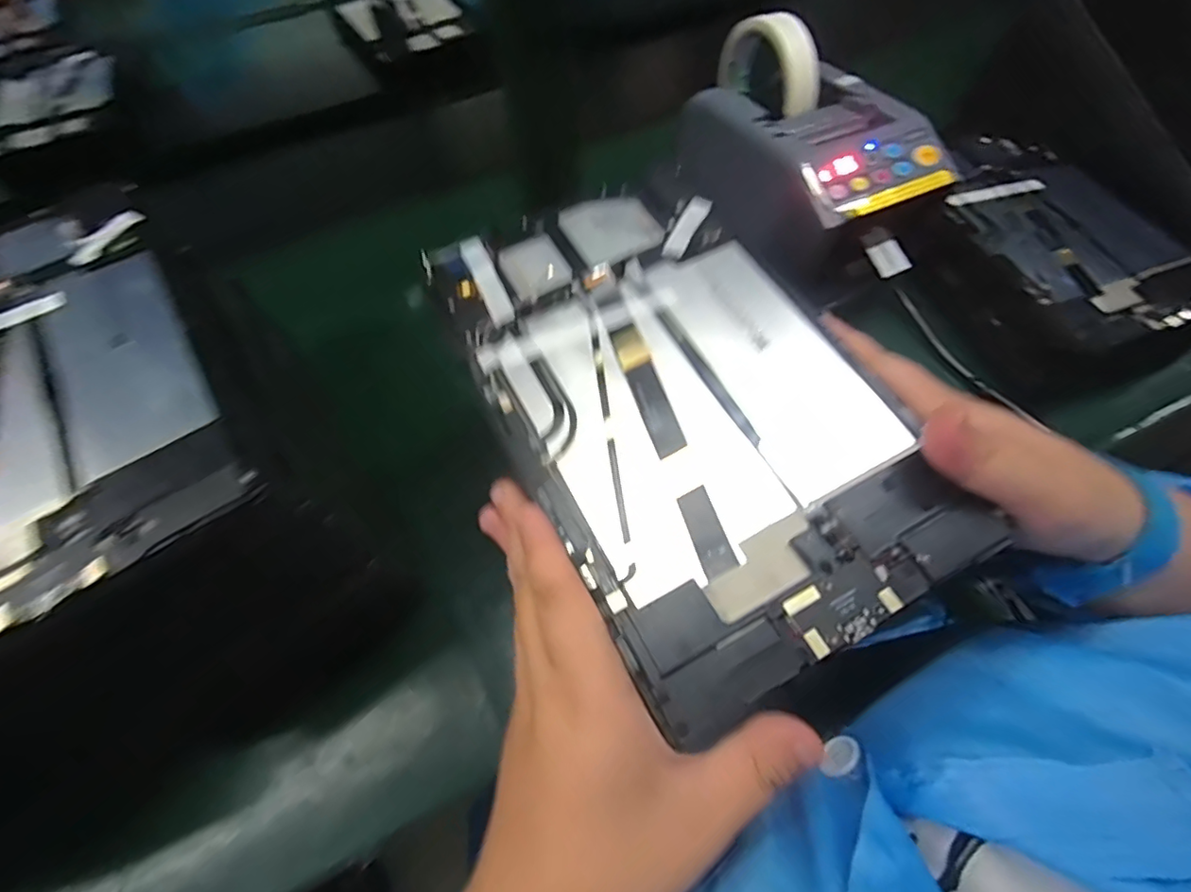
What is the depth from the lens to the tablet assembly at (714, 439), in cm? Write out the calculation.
Edge pixels: (556, 212), (845, 650)
Physical size across the line of sight ≈ 22.1 cm
Size in the image = √((845 − 556)² + (650 − 212)²) = 525 px
Focal length ≈ 560 px
Distance from the camera = focal length × physical size ÷ size in the image = 560 × 22.1 ÷ 525 = 23.6 cm
